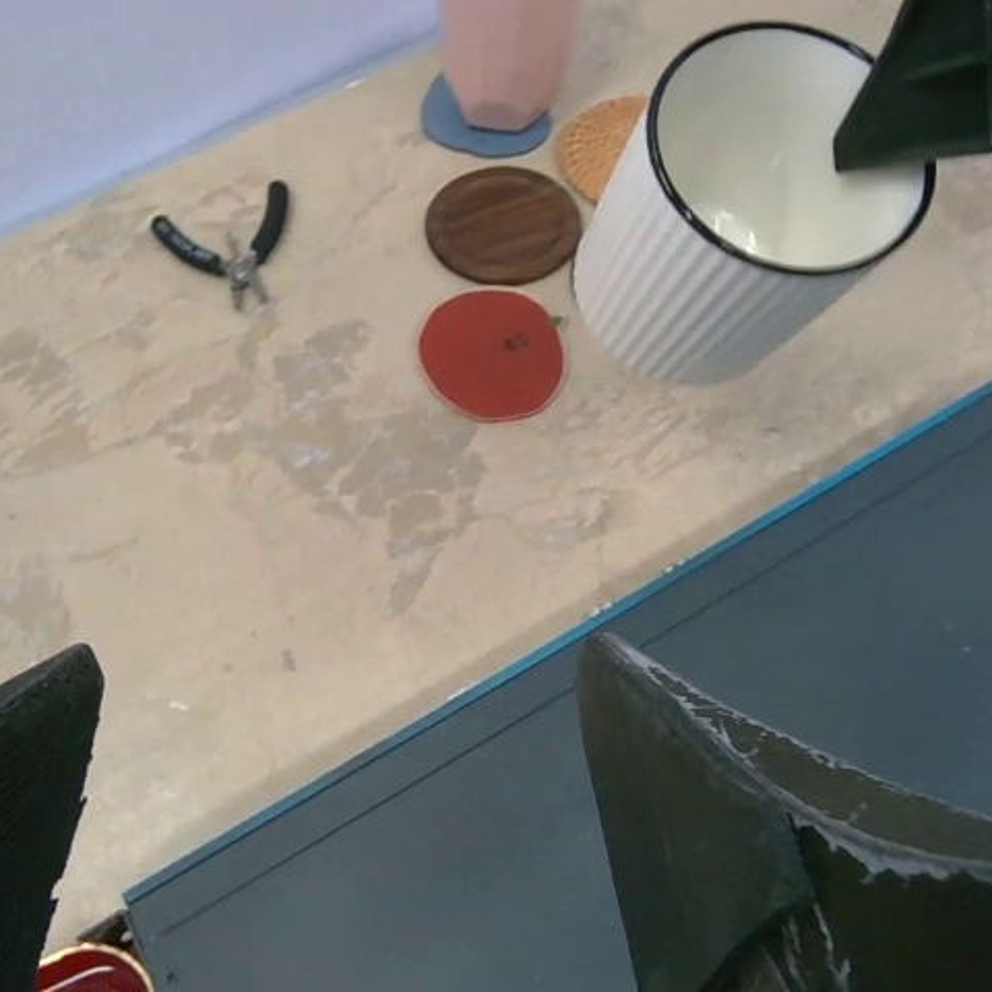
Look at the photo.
**Question:** Can you tell me whether the red coaster near [490, 342] or the dark brown coaster near [503, 215] is farther from the gripper's fingertips?
**Answer:** dark brown coaster

**Question:** In image terms, is the needed movement of the black handle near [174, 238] to the left or to the right to align it with the gripper?
**Answer:** right

